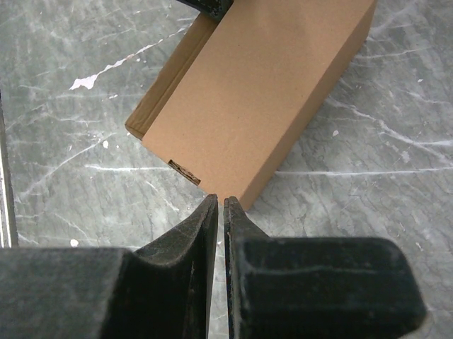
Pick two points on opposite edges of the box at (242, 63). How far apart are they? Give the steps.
True span ~ 12.7 cm
Edge pixels: (190, 28), (315, 112)
Span in pixels = sqrt((315 - 190)**2 + (112 - 28)**2) = 151 px
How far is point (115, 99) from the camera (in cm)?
29.6
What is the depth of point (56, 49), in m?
0.333
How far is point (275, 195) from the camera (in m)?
0.234
